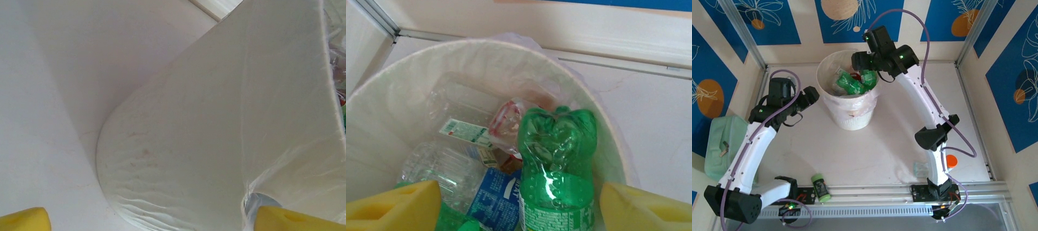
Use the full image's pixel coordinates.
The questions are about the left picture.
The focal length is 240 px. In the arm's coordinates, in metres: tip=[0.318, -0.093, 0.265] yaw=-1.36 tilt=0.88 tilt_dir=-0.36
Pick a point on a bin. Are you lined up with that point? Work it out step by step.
Bin: at (197, 166)
Where the gripper would land if lowered vertically: (39, 202)
Offset right in the image ≈ 0.056 m
Offset up in the image ≈ 0.026 m
Image right, in the arm's axes = (cos(yaw), sin(yaw)) = (cos(-1.36), sin(-1.36)) = (0.209, -0.978)
Image up, in the arm's axes = (-sin(yaw), cos(yaw)) = (0.978, 0.209)
Move = offset right × image right + offset up × image up = 0.056 × (0.209, -0.978) + 0.026 × (0.978, 0.209) = (0.037, -0.049) m
New position = tip + move = (0.318, -0.093) + (0.037, -0.049) = (0.355, -0.142) m
Length of the move = √(0.037² + (-0.049)²) = 0.061 m
Lined up (within 0.02 m)? 0.061 ≥ 0.02, so no
